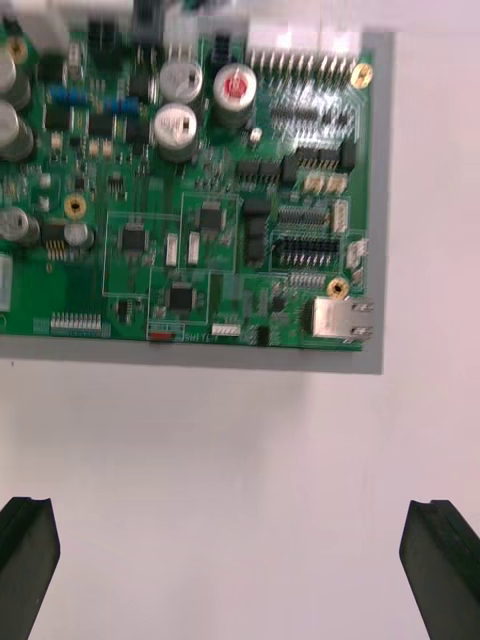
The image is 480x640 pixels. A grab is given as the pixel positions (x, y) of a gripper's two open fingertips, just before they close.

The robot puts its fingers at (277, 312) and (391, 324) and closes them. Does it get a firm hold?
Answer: Yes

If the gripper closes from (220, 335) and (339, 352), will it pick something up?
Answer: No

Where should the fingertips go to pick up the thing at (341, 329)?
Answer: [[332, 363], [336, 273]]

